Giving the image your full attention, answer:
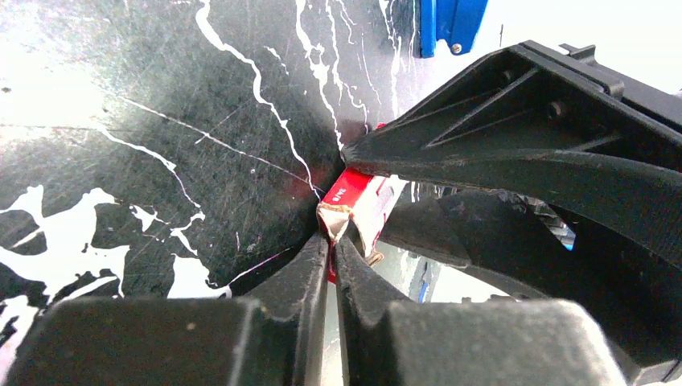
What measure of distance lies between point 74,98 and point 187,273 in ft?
0.160

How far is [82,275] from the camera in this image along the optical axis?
68 millimetres

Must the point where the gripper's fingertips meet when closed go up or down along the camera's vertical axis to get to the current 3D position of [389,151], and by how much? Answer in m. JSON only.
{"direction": "up", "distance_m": 0.036}

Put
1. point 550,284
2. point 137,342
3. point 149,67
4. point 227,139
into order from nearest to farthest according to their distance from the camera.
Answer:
point 137,342 → point 149,67 → point 227,139 → point 550,284

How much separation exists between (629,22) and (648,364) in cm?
57.1

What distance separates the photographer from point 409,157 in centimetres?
13.5

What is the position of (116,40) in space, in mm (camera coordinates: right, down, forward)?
(-42, -30, 66)

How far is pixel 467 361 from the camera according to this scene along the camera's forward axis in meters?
0.030

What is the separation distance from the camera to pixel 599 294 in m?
0.128

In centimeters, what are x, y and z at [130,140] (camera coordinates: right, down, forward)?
(-4.3, -1.2, 7.2)

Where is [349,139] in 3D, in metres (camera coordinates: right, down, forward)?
(0.007, -0.026, 0.161)

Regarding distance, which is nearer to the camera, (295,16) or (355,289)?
(355,289)

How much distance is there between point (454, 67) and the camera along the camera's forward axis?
13.01 inches

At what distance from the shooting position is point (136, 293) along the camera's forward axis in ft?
0.261

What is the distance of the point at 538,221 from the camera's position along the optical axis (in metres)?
0.156

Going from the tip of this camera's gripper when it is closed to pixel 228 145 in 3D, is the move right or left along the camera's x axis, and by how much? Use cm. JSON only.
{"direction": "left", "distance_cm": 2.7}

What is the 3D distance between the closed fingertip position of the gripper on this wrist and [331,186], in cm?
2.2

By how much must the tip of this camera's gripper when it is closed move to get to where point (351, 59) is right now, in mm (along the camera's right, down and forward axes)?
(9, -77, 1)

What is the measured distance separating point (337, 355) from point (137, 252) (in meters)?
0.146

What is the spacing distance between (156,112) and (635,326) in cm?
16.2

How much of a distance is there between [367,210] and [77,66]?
0.340 feet

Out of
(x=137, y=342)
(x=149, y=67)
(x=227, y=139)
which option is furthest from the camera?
(x=227, y=139)

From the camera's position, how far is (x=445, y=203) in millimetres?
178

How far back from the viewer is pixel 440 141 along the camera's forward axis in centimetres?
13.4

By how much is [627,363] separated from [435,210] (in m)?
0.092

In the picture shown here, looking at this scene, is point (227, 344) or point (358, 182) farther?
point (358, 182)

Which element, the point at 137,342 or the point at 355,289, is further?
the point at 355,289
